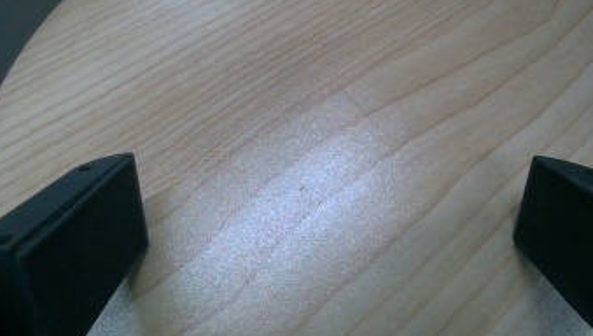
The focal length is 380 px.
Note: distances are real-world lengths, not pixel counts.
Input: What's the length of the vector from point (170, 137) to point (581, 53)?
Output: 13.1 centimetres
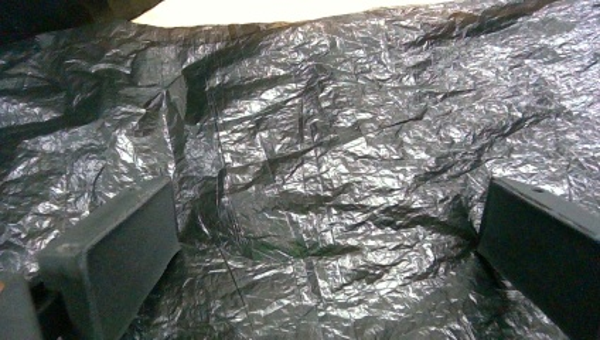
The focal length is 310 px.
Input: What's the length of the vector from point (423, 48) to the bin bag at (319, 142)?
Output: 6.6 centimetres
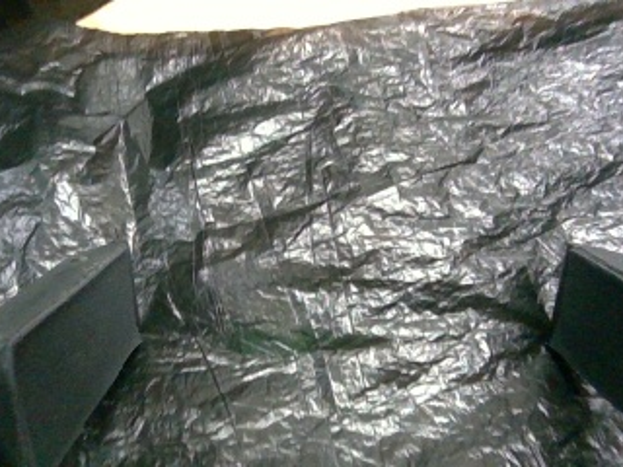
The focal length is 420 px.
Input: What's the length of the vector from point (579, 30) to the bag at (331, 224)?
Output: 11.0 centimetres
